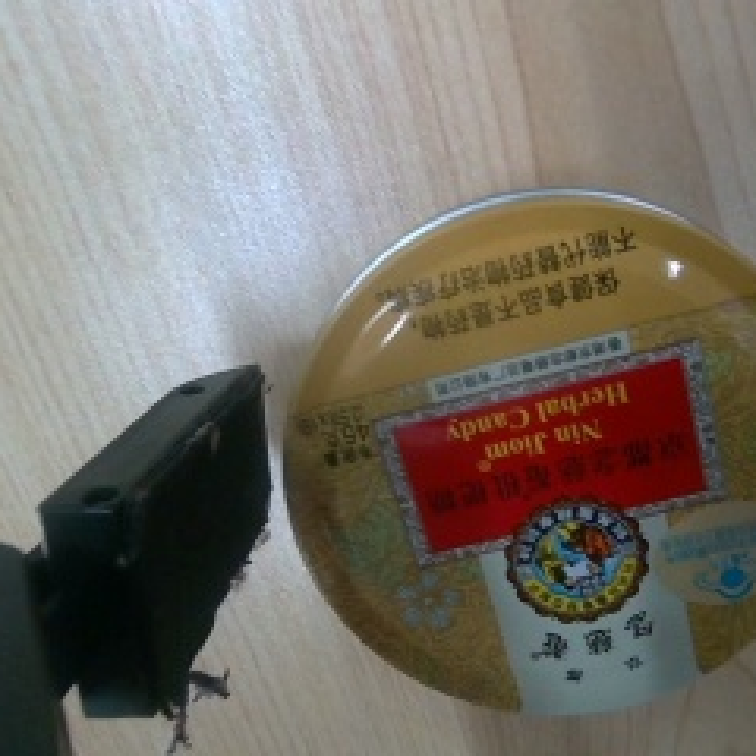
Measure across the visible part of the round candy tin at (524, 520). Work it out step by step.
Physical size ≈ 7.0 cm
Endpoints: (430, 686), (691, 229)
Size in the image = √((691 - 430)² + (686 - 229)²) = 526 px
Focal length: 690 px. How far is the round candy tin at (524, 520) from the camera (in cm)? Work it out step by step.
Distance from the camera = focal length × physical size / size in the image = 690 × 7.0 / 526 = 9.2 cm
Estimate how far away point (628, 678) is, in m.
0.095
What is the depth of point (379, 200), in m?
0.101
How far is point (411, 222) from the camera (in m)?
0.102
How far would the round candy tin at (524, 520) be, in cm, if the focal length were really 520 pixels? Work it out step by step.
Distance from the camera = focal length × physical size / size in the image = 520 × 7.0 / 526 = 6.9 cm
